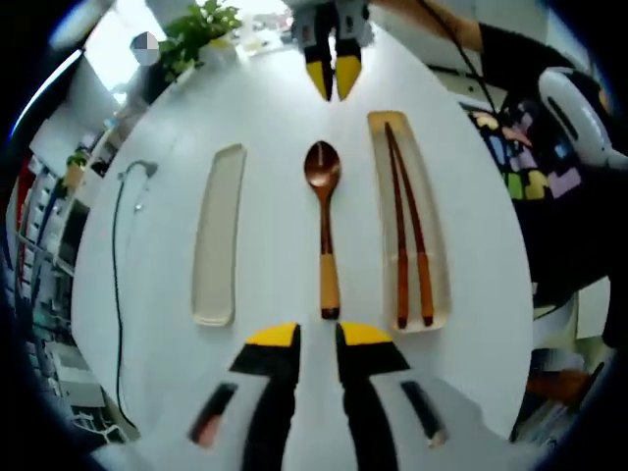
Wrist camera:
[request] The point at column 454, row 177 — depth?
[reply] Approximately 0.186 meters
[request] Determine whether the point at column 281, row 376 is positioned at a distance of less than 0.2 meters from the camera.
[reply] Yes
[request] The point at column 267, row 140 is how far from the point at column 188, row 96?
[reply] Approximately 0.545 meters
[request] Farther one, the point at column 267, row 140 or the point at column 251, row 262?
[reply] The point at column 267, row 140
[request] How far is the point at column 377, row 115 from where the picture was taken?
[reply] Approximately 0.221 meters
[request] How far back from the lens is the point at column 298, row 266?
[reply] Approximately 0.182 meters
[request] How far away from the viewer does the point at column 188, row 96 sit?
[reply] Approximately 0.475 meters
